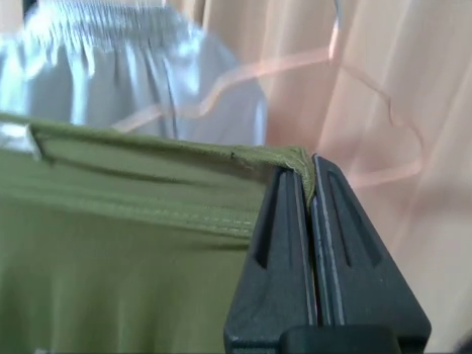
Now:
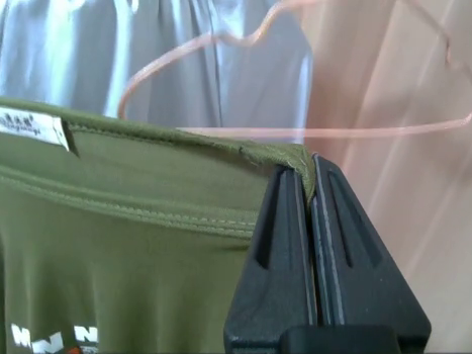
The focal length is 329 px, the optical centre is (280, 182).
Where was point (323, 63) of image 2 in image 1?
[279, 109]
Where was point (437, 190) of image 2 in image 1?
[390, 227]
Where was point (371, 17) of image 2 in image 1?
[321, 69]
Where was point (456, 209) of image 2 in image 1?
[408, 245]
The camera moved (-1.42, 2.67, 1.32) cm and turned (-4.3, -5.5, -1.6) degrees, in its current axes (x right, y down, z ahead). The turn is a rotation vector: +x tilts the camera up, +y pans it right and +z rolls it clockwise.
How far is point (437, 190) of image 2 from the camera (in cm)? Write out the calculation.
Same point in image 1: (390, 227)
Lens distortion: small
With the camera's turn undone = (390, 227) rotated by (4.3, 5.5, 1.6) degrees = (424, 207)
Parallax in y = 207 − 190 = 17 px
Pixels from centre = 207 − 182 = 25 px
Depth = (focal length × move down − pixels from centre × move ahead) / parallax = (329 × 2.67 − 25 × 1.32) / 17 = (878.43 − 33) / 17 = 845.43 / 17 = 49.7 cm
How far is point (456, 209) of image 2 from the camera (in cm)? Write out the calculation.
Same point in image 1: (408, 245)
Lens distortion: small
With the camera's turn undone = (408, 245) rotated by (4.3, 5.5, 1.6) degrees = (442, 226)
Parallax in y = 226 − 209 = 17 px
Pixels from centre = 226 − 182 = 44 px
Depth = (focal length × move down − pixels from centre × move ahead) / parallax = (329 × 2.67 − 44 × 1.32) / 17 = (878.43 − 58.08) / 17 = 820.35 / 17 = 48.3 cm
